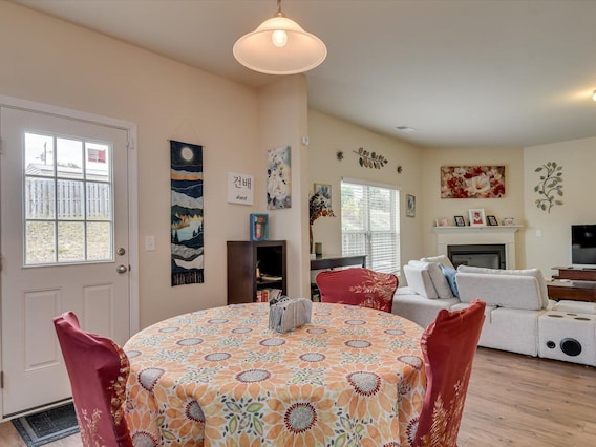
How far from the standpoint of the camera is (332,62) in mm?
3221

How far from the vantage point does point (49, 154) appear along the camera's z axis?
254 cm

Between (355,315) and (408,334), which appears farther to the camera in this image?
(355,315)

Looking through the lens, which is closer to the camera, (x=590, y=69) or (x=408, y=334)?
(x=408, y=334)

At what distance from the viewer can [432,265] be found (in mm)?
3779

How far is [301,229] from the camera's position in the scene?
3.42 m

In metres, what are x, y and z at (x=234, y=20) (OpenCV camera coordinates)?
(-0.44, -1.42, 2.58)

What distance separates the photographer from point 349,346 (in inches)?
50.8

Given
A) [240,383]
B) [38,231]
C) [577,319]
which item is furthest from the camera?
[577,319]

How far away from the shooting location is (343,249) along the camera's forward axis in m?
4.99

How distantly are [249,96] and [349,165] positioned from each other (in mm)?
1884

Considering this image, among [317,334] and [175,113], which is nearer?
[317,334]

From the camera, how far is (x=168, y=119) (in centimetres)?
314

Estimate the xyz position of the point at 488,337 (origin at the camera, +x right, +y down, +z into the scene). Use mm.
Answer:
(1817, 1086, 3431)

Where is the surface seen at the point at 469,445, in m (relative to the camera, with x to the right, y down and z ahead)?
(0.93, 1.20, 1.96)

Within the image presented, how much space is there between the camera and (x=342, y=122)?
4983mm

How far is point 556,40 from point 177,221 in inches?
134

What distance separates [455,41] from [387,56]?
0.54m

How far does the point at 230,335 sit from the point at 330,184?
3500 millimetres

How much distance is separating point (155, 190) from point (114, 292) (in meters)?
0.85

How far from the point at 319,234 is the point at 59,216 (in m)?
2.77

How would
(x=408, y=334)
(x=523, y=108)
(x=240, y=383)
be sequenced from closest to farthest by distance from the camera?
1. (x=240, y=383)
2. (x=408, y=334)
3. (x=523, y=108)

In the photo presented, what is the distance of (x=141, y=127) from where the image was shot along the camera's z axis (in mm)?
2972
